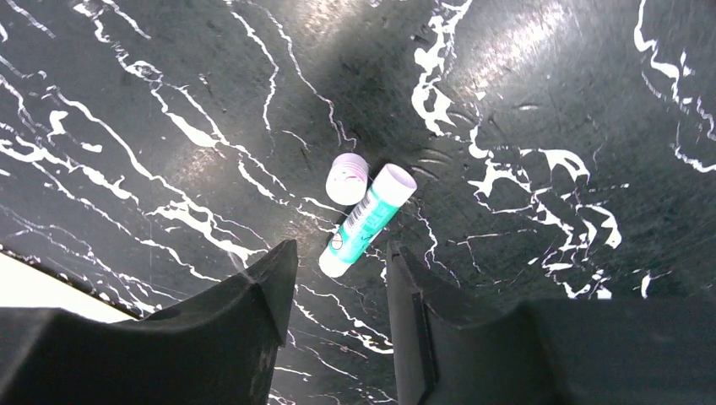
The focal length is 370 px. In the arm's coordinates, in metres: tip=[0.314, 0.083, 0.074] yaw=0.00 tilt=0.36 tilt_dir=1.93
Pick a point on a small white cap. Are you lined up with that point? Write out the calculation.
Small white cap: pixel (334, 267)
Spot straight below the gripper: (352, 199)
Error right in the picture ≈ -0.011 m
Error up in the picture ≈ -0.048 m
Picture right, in the arm's axes = (cos(yaw), sin(yaw)) = (cos(0.00), sin(0.00)) = (1.000, 0.000)
Picture up, in the arm's axes = (-sin(yaw), cos(yaw)) = (0.000, 1.000)
Move = error right · picture right + error up · picture up = -0.011 · (1.000, 0.000) + (-0.048) · (0.000, 1.000) = (-0.011, -0.048) m
Goal = tip + move = (0.314, 0.083) + (-0.011, -0.048) = (0.303, 0.035) m
Length of the move = √((-0.011)² + (-0.048)²) = 0.049 m
Lined up (within 0.02 m)? 0.049 ≥ 0.02, so no
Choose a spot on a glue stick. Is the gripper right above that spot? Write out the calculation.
Glue stick: pixel (393, 186)
Spot straight below the gripper: (352, 199)
Error right in the picture ≈ 0.020 m
Error up in the picture ≈ 0.007 m
Picture right, in the arm's axes = (cos(yaw), sin(yaw)) = (cos(0.00), sin(0.00)) = (1.000, 0.000)
Picture up, in the arm's axes = (-sin(yaw), cos(yaw)) = (0.000, 1.000)
Move = error right · picture right + error up · picture up = 0.020 · (1.000, 0.000) + 0.007 · (0.000, 1.000) = (0.020, 0.007) m
Goal = tip + move = (0.314, 0.083) + (0.020, 0.007) = (0.334, 0.090) m
Length of the move = √(0.020² + 0.007²) = 0.021 m
Lined up (within 0.02 m)? 0.021 ≥ 0.02, so no
